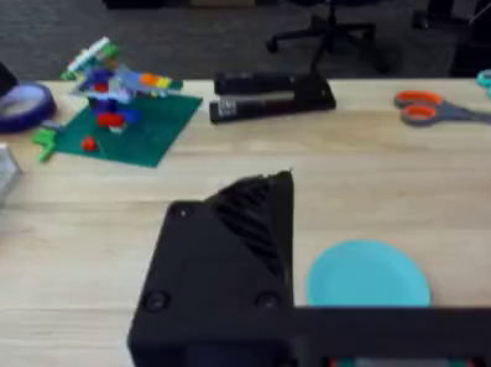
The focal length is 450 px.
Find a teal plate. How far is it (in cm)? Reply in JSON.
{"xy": [370, 274], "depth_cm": 44.2}
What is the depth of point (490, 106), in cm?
67.2
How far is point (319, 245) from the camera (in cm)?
47.7
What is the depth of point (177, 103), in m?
0.680
